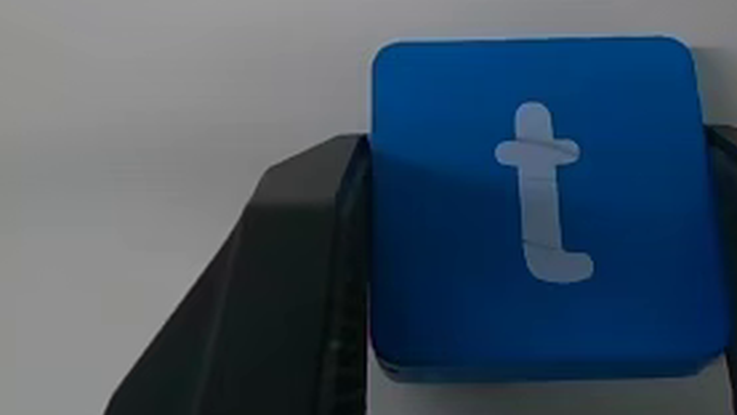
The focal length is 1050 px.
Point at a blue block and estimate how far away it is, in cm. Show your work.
Pixel: (544, 235)
Edge pixels: (543, 42), (550, 377)
Span in the image = √((550 − 543)² + (377 − 42)²) = 335 px
Physical span ≈ 3.1 cm
Depth = focal length × physical span ÷ span in the image = 1050 × 3.1 ÷ 335 = 9.7 cm
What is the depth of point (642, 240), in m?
0.093
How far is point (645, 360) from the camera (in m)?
0.090
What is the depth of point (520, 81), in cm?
10.0
